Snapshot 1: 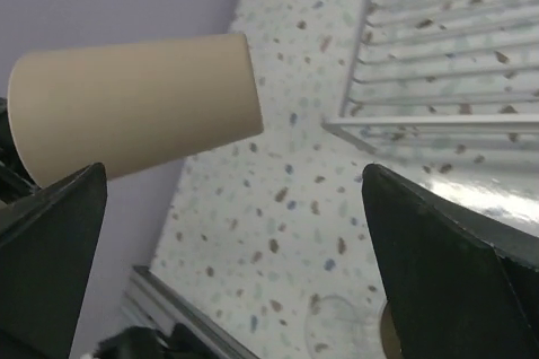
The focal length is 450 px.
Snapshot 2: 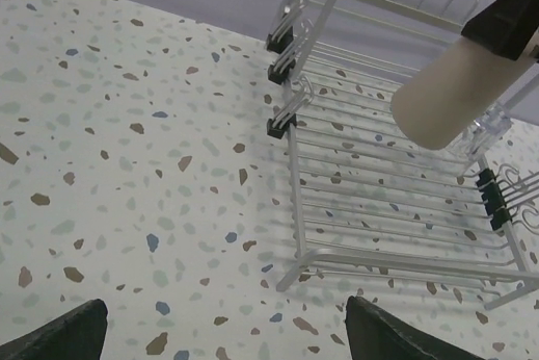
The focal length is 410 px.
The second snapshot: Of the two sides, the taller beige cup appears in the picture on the right.
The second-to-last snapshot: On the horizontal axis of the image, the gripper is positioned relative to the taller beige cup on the right.
